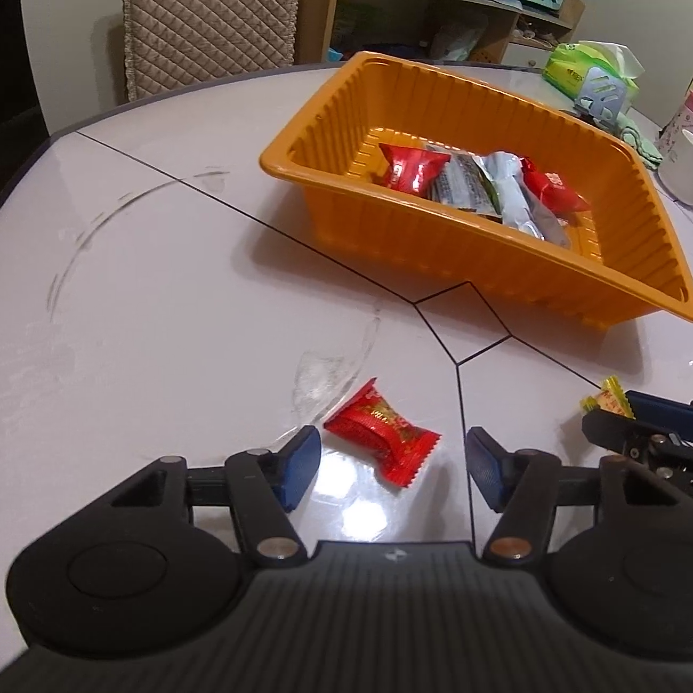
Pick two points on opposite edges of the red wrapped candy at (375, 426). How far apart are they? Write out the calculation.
Actual span ≈ 4.5 cm
Edges: (347, 402), (422, 465)
Apparent span = √((422 - 347)² + (465 - 402)²) = 98 px
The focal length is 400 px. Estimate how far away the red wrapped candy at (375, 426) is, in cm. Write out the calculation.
Depth = focal length × actual span / apparent span = 400 × 4.5 / 98 = 18.4 cm
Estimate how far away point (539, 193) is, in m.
0.284
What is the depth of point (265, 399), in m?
0.187
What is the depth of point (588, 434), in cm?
18.6
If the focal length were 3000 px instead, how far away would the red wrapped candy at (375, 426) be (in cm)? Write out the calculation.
Depth = focal length × actual span / apparent span = 3000 × 4.5 / 98 = 137.8 cm
